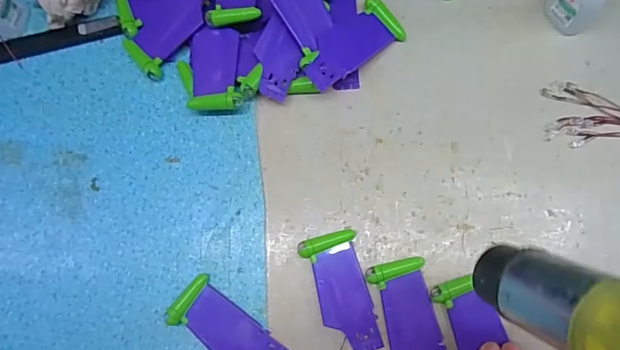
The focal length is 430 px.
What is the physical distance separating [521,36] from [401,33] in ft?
0.32

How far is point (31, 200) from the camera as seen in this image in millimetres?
349

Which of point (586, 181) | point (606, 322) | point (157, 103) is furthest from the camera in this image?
point (157, 103)

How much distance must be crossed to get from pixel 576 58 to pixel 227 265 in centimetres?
31.9

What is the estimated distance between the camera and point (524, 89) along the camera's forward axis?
1.111 ft

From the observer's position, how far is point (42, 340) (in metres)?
0.32

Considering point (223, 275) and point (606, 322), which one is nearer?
point (606, 322)

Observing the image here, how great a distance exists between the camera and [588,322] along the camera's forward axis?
141mm

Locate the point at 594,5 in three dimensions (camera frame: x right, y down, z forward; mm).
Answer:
(208, -123, 315)

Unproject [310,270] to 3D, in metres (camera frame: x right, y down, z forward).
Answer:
(0.000, 0.072, 0.317)

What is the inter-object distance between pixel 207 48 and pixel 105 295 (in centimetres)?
21.1

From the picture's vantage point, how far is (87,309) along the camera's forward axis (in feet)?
1.07

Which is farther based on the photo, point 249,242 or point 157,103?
point 157,103

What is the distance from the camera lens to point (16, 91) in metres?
0.37

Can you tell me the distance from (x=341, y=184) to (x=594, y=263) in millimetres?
197

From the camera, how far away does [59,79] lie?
14.70 inches

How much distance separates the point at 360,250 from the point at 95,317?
0.685 feet

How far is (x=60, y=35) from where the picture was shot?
15.11 inches

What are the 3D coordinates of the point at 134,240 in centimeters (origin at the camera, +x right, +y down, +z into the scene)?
(-13.7, 5.2, 33.7)

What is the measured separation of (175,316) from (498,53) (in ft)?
1.06

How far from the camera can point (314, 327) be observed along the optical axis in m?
0.31

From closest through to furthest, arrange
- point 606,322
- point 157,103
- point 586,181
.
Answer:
point 606,322, point 586,181, point 157,103

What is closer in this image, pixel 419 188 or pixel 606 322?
pixel 606 322
